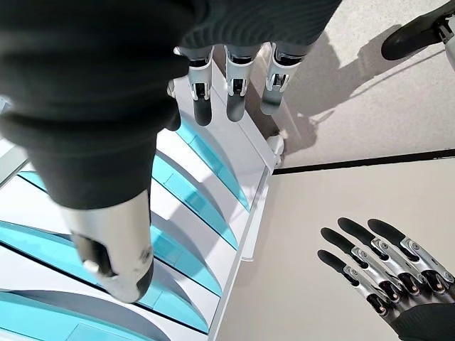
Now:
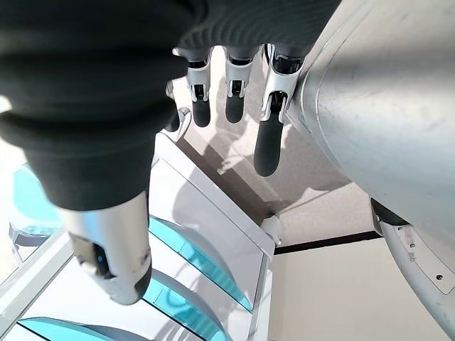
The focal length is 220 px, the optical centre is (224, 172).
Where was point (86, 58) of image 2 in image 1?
on the gripper
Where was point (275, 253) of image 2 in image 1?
[274, 172]
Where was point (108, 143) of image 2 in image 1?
on the gripper
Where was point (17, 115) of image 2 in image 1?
on the gripper
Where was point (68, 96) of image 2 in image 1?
on the gripper
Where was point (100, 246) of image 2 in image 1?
on the gripper
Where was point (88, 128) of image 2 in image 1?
on the gripper
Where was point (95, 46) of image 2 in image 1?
on the gripper
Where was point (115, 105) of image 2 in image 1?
on the gripper
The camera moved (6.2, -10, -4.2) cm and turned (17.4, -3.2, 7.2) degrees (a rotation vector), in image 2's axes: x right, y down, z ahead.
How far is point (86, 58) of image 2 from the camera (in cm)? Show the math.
In image 1: it moves with the camera, so can't triangulate
Estimated depth ≈ 4.0 cm
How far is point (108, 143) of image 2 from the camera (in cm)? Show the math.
In image 1: it moves with the camera, so can't triangulate
Estimated depth ≈ 4.8 cm
